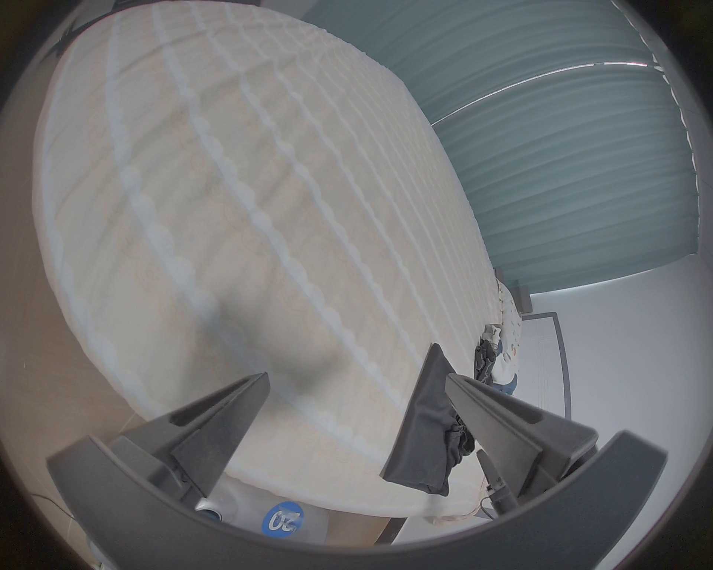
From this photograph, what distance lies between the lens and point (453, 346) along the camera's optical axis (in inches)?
15.90

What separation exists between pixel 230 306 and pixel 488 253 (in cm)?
190.3

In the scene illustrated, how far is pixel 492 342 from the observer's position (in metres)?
0.58

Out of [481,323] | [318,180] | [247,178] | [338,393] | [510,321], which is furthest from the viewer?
[510,321]

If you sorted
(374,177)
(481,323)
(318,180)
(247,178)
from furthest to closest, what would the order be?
(481,323) > (374,177) > (318,180) > (247,178)

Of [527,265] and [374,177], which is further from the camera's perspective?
[527,265]

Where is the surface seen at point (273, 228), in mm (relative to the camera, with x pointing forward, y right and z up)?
(157, -72, 50)

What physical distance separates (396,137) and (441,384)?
56.0cm

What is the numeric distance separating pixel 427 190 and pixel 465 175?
45.35 inches

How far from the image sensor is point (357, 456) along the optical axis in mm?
170

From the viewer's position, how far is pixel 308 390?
0.502 feet

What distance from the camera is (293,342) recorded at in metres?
0.15

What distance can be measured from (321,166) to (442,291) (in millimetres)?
338

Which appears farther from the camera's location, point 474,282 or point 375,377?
point 474,282

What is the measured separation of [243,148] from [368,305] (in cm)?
21.3

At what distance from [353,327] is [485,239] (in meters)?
1.73

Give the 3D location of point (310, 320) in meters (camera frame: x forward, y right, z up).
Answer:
(0.169, -0.041, -0.032)

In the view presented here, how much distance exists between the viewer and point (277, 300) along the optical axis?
0.493ft

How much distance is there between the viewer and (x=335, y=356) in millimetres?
180

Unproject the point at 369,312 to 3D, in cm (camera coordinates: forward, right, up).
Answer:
(22.5, 1.6, -3.2)

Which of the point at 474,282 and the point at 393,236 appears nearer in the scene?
the point at 393,236

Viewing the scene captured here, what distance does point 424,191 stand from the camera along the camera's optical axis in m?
0.45

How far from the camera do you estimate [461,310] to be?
48.5cm
